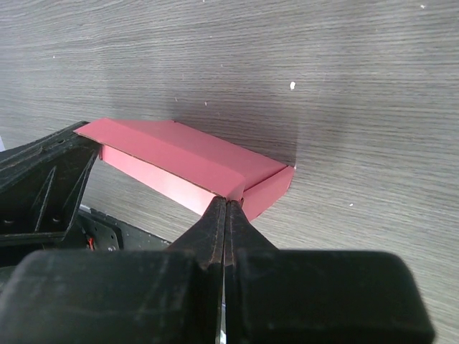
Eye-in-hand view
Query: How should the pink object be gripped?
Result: Gently, without crushing it.
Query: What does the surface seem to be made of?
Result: It seems to be made of wood or a wood-grain laminate.
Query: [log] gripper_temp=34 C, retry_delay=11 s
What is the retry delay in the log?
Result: The retry delay is 11 s.
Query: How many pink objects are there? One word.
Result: One
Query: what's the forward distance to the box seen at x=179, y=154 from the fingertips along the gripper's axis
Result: 4.2 cm
